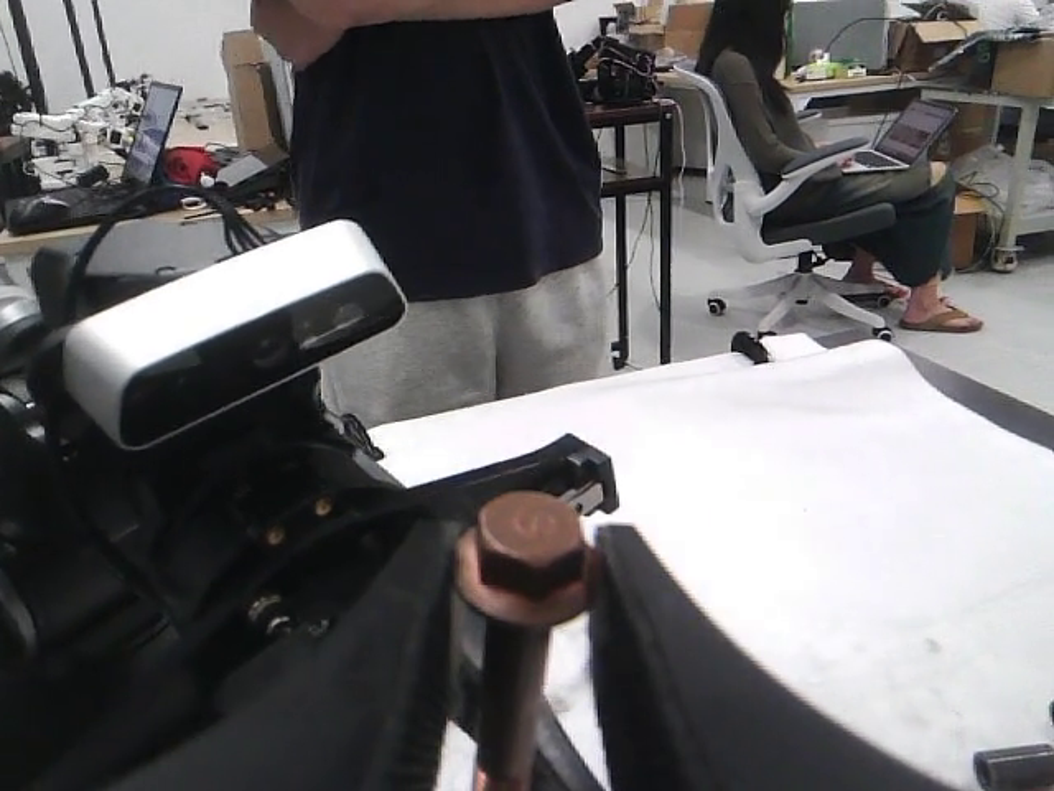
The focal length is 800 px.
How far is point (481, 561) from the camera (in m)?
0.108
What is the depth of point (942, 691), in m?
0.427
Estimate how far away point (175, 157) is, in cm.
175.3
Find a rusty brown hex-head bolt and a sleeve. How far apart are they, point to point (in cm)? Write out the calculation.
Rusty brown hex-head bolt: pixel (529, 539), depth ≈ 10.6 cm
Sleeve: pixel (733, 74), depth ≈ 251.4 cm
Difference in the image plane ≈ 111.1 cm
Depth difference = 251.4 - 10.6 = 240.8 cm
Distance = √(difference in the image plane² + depth difference²) = √(111.1² + 240.8²) = 265.2 cm
